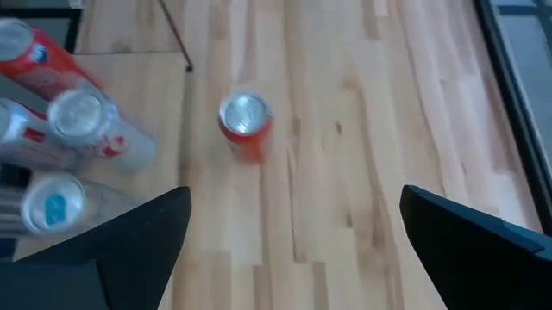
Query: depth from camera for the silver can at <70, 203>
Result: Roughly 24.2 cm
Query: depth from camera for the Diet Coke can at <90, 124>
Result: Roughly 27.6 cm
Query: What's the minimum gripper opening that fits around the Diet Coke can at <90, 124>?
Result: Roughly 5.4 cm
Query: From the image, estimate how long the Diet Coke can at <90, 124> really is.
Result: Roughly 13.0 cm
